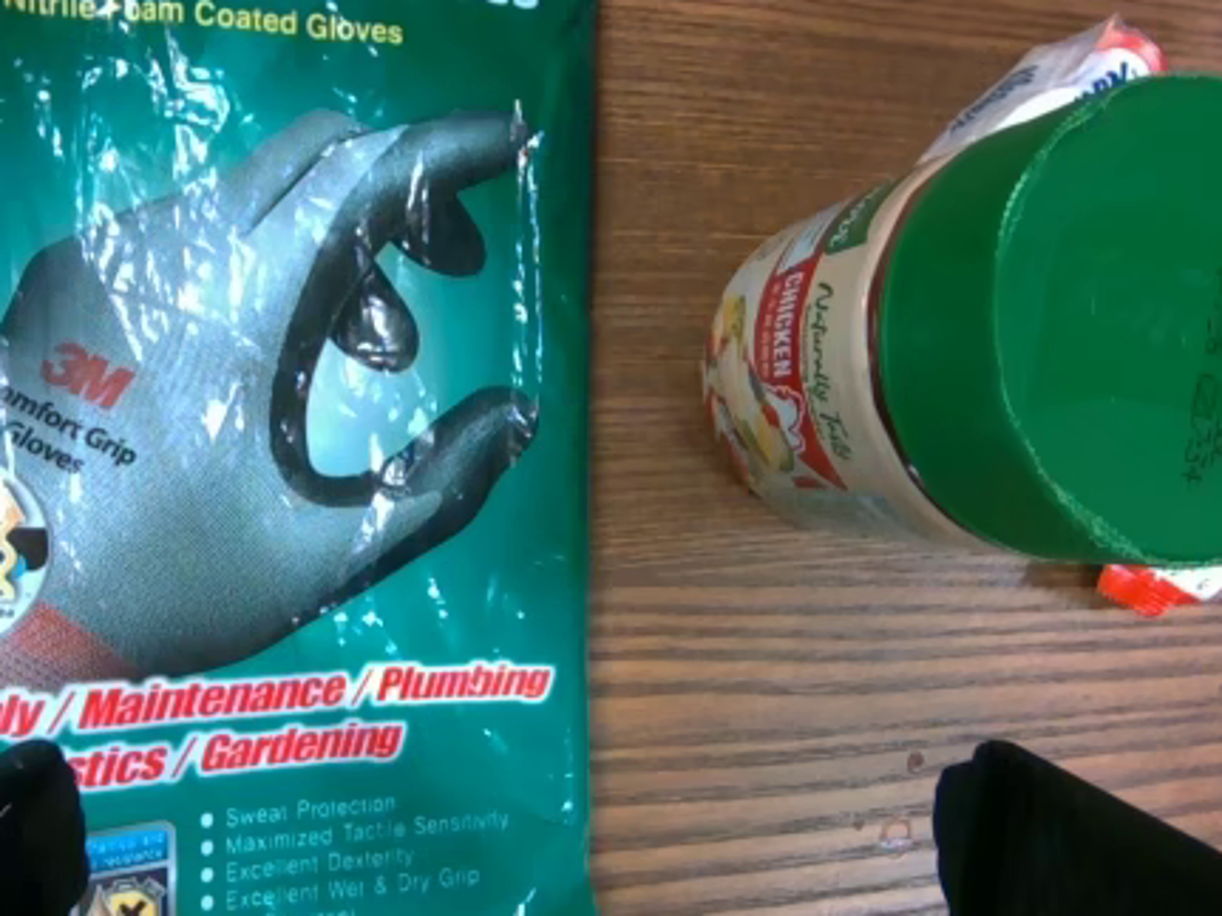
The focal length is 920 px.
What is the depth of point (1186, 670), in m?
0.226
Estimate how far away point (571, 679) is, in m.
0.175
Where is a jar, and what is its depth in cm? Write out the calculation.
Location: (1047, 350)
Edge pixels: (1043, 117), (1043, 557)
Size in the image = 557 - 117 = 440 px
Physical size: about 5.8 cm
Distance from the camera = focal length * physical size / size in the image = 920 * 5.8 / 440 = 12.1 cm
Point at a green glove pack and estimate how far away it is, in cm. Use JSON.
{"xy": [202, 168], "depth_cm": 15.5}
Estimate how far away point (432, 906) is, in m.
0.165
